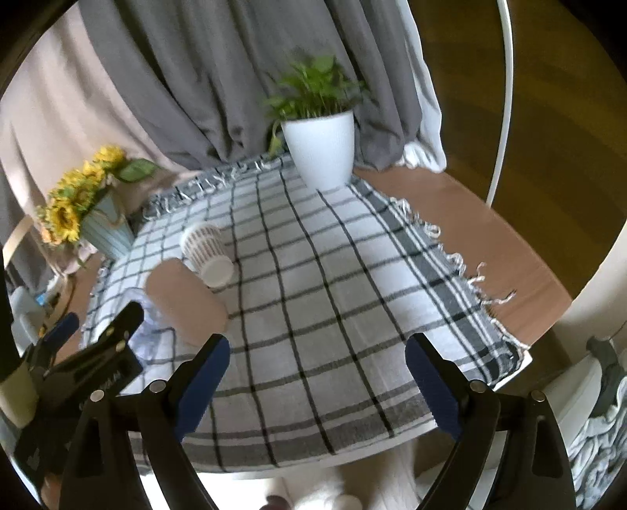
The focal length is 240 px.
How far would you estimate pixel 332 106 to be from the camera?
371mm

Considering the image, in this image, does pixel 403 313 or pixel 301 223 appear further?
pixel 301 223

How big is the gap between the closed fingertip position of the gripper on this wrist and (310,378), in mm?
135

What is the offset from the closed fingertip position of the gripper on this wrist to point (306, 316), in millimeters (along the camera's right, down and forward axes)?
(-14, 21, 162)

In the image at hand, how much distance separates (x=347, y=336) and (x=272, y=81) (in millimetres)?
580

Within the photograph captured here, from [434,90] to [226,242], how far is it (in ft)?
1.763

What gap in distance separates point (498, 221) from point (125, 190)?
2.870 ft

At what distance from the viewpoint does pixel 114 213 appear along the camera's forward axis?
0.417 metres

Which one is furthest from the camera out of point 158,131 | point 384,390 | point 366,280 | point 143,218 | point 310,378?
point 143,218

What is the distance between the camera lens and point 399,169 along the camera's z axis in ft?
1.655

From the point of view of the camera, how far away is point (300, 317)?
0.955 ft

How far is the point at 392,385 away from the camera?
0.217 m

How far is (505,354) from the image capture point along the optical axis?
0.664 feet

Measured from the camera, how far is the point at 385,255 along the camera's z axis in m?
0.332

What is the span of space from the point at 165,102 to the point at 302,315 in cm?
53.8

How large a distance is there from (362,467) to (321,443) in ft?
2.559

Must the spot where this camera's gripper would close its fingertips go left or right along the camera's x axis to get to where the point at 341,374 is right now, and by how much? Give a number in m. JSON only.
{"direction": "right", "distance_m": 0.025}

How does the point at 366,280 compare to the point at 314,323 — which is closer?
the point at 314,323

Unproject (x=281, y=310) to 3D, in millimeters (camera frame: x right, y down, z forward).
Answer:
(-45, 52, 303)

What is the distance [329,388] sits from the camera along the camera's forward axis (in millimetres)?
228

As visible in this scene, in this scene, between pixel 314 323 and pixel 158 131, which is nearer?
pixel 314 323

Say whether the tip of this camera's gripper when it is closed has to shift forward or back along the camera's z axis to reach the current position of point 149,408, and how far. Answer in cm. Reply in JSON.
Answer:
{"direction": "back", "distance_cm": 7.5}

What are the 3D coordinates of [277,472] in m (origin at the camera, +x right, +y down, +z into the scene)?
(-0.040, 0.208, 0.181)

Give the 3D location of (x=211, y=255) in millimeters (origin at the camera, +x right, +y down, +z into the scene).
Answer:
(-149, -20, 320)

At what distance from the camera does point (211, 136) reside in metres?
0.489

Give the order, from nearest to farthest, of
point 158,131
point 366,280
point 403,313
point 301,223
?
point 403,313 < point 366,280 < point 301,223 < point 158,131

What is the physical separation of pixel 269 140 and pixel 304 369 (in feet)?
1.734
